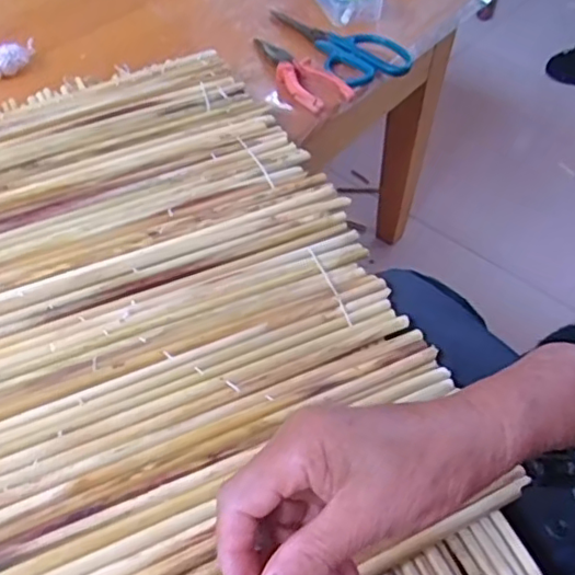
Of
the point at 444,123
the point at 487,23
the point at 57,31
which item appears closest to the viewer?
the point at 57,31

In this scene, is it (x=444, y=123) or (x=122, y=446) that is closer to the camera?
(x=122, y=446)

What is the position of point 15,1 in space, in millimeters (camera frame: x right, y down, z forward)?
(-293, -309, 729)

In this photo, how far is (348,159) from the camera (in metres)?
1.181

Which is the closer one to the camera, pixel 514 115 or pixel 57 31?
pixel 57 31

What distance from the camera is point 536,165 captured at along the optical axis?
1.226 metres

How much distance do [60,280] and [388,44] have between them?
0.440 m

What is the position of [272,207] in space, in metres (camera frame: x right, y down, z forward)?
(-0.013, -0.066, 0.551)

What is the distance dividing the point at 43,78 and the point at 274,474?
0.553 metres

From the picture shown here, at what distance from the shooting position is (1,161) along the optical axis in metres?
0.556

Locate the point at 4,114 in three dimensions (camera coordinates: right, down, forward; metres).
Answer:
(-0.253, -0.155, 0.602)

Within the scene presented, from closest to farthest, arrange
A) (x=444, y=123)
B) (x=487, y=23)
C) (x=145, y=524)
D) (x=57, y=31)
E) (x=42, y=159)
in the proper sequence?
(x=145, y=524) < (x=42, y=159) < (x=57, y=31) < (x=444, y=123) < (x=487, y=23)

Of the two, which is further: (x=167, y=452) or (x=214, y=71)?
(x=214, y=71)

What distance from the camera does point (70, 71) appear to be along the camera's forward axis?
68.2 cm

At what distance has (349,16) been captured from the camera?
747 millimetres

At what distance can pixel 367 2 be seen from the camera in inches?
29.17

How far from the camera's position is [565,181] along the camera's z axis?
1212mm

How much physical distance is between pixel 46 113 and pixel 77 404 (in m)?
0.294

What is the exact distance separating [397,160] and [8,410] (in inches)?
28.66

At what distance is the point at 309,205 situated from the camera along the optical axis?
0.562 meters

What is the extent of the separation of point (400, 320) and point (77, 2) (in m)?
0.536

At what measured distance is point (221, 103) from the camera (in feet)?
2.052

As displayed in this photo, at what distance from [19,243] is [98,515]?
222mm
